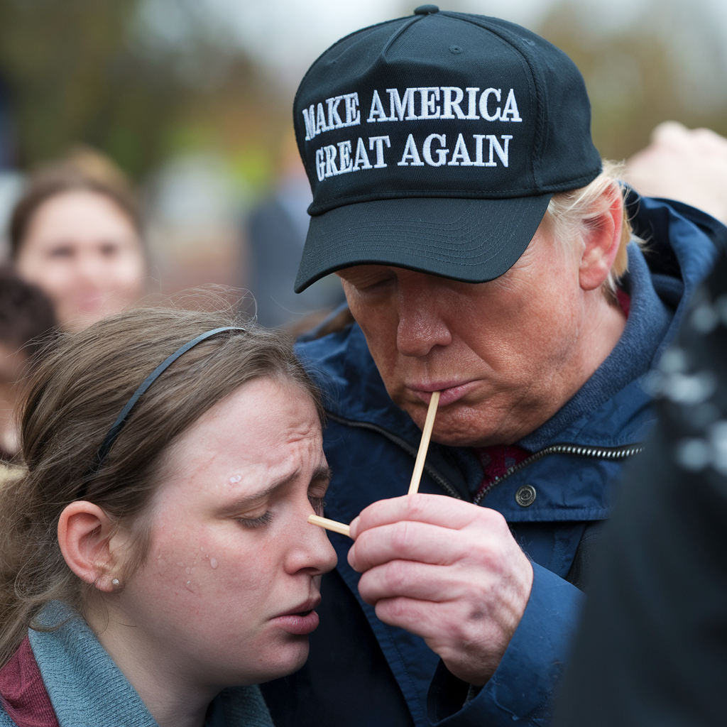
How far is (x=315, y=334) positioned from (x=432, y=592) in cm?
124

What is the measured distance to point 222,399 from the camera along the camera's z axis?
1.66 metres

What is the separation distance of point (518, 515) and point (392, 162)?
0.78 m

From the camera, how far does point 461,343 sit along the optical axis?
5.62 ft

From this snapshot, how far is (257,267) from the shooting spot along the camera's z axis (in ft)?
22.5

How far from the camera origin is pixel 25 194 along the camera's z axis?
14.3 ft

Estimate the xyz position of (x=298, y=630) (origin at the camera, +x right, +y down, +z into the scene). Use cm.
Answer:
(-13, 52, 163)

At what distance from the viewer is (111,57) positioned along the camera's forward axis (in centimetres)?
1468

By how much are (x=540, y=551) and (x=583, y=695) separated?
1.09 metres

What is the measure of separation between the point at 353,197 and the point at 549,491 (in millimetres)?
737

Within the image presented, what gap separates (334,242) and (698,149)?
1.81 m

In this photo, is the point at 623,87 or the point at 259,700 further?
the point at 623,87

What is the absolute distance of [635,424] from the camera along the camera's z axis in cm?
179

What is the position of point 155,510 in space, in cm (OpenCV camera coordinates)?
(-40, 28, 160)

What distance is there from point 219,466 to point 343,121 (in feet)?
2.45

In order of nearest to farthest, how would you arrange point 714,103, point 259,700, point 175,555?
1. point 175,555
2. point 259,700
3. point 714,103

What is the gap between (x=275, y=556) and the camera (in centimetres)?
159

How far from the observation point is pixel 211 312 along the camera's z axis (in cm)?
198

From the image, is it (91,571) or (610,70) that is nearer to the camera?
(91,571)

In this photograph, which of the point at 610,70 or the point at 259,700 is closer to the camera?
the point at 259,700

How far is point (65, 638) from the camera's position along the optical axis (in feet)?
5.45

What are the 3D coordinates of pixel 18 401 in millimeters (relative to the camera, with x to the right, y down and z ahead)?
(-874, 96, 2129)

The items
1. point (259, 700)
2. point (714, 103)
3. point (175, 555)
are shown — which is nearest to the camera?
point (175, 555)
